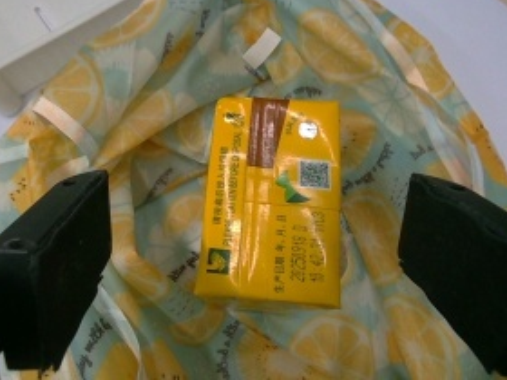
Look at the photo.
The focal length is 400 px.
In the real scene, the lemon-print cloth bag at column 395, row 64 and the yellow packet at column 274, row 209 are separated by 0.147 m, point to point.
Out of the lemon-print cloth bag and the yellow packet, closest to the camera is the yellow packet.
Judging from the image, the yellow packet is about 0.062 m long.
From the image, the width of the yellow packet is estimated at 0.040 m.
